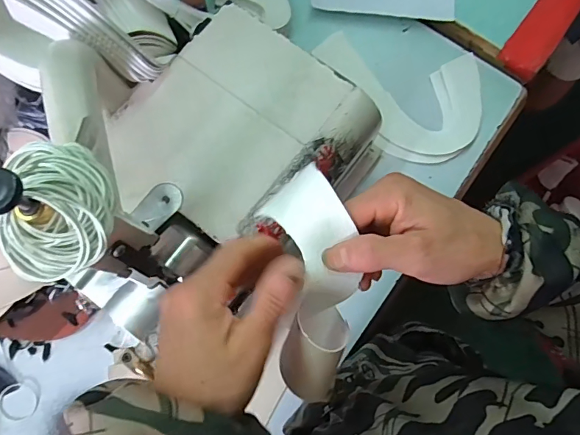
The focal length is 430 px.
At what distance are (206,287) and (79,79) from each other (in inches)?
8.51

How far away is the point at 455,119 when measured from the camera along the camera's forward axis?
1.987 ft

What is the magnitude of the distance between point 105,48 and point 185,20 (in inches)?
6.34

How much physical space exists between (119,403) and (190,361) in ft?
0.131

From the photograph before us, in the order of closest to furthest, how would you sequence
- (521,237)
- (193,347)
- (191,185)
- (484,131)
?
(193,347) < (521,237) < (191,185) < (484,131)

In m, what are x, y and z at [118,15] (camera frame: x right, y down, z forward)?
(-0.209, -0.247, 0.528)

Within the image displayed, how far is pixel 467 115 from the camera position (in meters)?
0.607

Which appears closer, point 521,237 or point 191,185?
point 521,237

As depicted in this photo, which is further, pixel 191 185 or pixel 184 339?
pixel 191 185

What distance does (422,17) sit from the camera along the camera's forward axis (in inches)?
24.78

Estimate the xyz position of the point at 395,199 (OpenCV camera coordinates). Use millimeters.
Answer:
(63, -11, 259)

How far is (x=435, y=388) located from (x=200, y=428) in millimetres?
202

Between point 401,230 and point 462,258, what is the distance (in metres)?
0.038

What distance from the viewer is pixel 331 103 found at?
1.501ft

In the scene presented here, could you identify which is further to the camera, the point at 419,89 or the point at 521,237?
the point at 419,89

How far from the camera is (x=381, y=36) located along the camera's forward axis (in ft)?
2.067

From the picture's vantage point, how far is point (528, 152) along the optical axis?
4.017 ft

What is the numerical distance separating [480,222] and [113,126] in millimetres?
370

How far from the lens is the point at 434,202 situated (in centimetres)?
25.7

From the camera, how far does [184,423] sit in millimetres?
212

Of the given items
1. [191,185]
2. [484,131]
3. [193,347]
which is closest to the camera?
[193,347]

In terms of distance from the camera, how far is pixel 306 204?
27.9 cm

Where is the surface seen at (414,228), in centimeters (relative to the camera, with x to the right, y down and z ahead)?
(7.4, 0.6, 25.6)
